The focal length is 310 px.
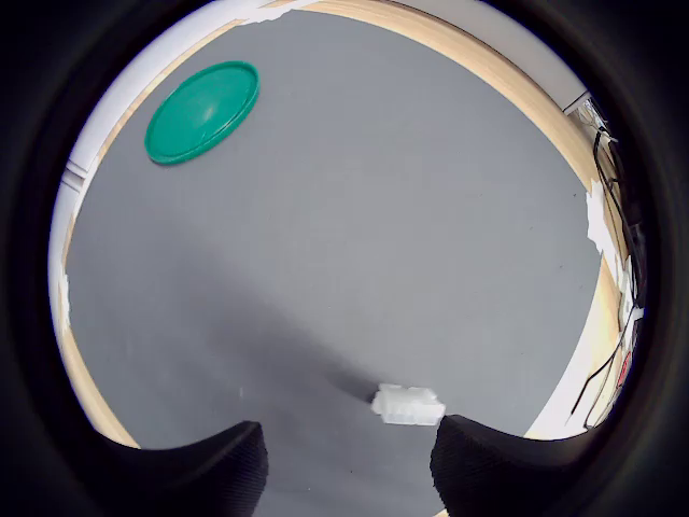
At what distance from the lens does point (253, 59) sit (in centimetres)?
14.3

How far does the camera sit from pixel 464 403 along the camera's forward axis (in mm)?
125

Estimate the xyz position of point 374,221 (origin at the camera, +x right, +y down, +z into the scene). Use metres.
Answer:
(0.011, -0.020, 0.133)

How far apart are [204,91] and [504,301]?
0.713 feet

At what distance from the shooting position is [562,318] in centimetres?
13.2

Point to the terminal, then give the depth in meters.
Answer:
[408,404], 0.103 meters

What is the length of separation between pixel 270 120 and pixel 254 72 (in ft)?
0.146

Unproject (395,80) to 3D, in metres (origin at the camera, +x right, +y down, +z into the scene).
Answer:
(0.029, -0.112, 0.144)

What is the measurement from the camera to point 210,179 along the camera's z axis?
0.132m

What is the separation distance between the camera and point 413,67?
146mm

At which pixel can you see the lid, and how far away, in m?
(202, 111), 0.134 m

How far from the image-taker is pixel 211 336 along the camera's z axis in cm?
12.4

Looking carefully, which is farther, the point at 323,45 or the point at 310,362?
the point at 323,45

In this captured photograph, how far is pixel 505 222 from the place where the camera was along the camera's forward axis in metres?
0.136

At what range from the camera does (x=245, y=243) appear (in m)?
0.130

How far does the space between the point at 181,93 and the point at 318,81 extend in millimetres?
102

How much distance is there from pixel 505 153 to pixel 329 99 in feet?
0.346

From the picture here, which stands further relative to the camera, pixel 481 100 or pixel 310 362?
pixel 481 100
